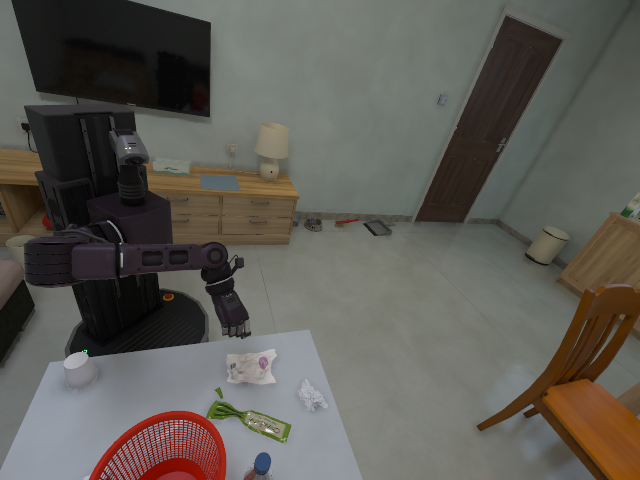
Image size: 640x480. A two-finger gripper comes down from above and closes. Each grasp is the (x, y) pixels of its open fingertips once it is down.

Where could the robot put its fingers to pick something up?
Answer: [[248, 465], [273, 471]]

